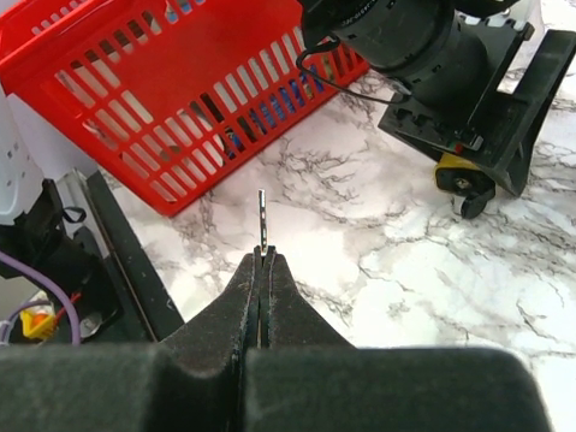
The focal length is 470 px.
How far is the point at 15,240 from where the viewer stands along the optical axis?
451mm

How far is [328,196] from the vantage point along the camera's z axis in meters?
0.47

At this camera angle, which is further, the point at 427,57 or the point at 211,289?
the point at 211,289

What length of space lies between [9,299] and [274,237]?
1.264 ft

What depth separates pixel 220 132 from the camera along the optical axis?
515 millimetres

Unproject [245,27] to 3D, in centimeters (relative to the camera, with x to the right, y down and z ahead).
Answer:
(-4.1, -18.6, 45.9)

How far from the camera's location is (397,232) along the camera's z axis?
40.2 cm

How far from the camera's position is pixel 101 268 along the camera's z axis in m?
0.55

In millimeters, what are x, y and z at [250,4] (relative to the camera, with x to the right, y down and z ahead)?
(-36, -204, 448)

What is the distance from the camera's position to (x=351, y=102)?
21.88 inches

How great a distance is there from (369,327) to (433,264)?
70 millimetres

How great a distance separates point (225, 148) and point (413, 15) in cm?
32.0

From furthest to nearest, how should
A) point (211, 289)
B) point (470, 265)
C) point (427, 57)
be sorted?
point (211, 289) → point (470, 265) → point (427, 57)

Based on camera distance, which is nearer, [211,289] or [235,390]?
[235,390]

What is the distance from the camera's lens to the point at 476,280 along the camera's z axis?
34.1cm

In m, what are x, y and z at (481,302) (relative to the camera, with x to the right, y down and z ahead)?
(0.135, 0.060, 0.329)

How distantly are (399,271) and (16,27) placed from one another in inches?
23.00

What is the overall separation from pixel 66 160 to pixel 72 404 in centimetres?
82.5

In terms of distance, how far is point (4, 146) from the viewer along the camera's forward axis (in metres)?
0.39

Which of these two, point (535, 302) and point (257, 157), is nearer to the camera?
point (535, 302)

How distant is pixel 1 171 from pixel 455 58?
37.1cm

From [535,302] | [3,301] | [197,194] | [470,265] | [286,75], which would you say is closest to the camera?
[535,302]

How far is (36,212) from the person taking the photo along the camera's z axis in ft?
1.50
